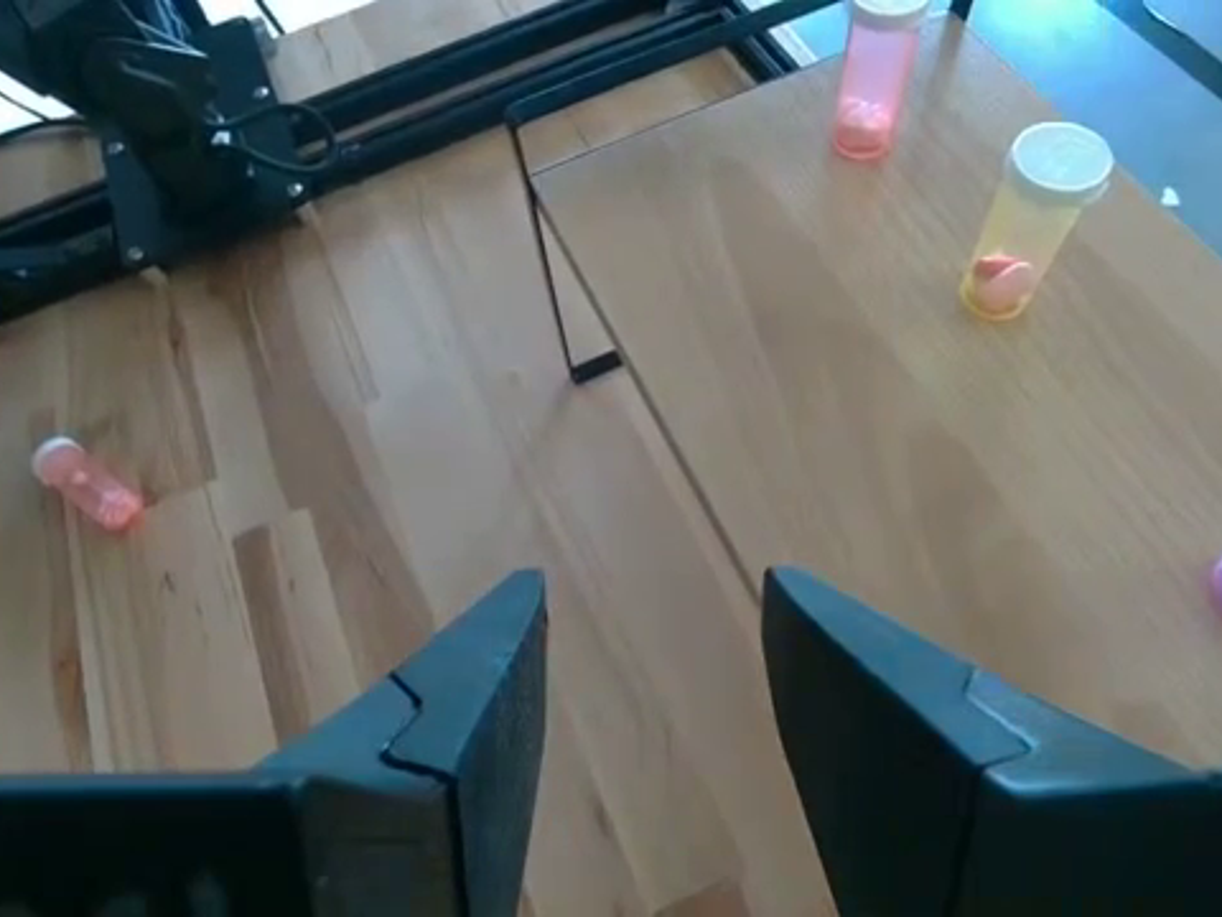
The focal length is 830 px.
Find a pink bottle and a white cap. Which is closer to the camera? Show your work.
Pink bottle: at (882, 49), depth ~ 28.2 cm
White cap: at (1062, 161), depth ~ 22.9 cm
Compare the depths: 22.9 < 28.2
Closer to the camera: white cap
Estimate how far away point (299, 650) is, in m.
0.409
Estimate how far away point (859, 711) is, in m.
0.078
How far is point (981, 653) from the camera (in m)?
0.230
